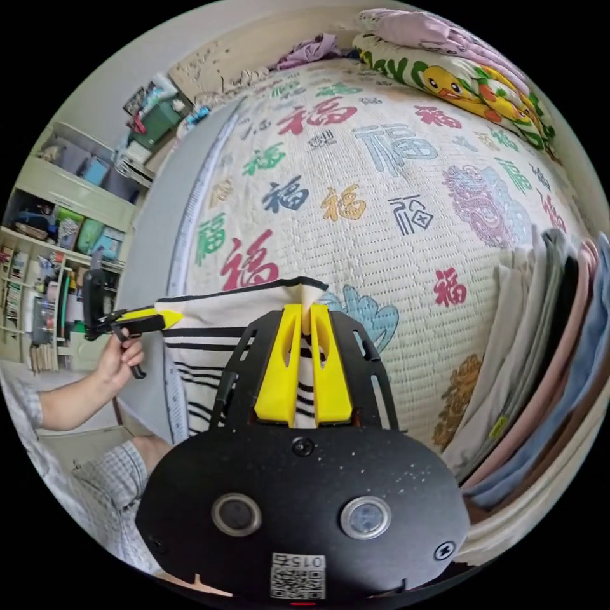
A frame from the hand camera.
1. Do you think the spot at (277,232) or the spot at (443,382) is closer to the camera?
The spot at (443,382)
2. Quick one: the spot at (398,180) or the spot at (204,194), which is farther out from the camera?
The spot at (204,194)
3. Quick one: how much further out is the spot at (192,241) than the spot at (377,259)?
Approx. 130 mm
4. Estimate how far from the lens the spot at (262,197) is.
Approx. 297 mm
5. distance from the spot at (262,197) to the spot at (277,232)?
Approx. 99 mm
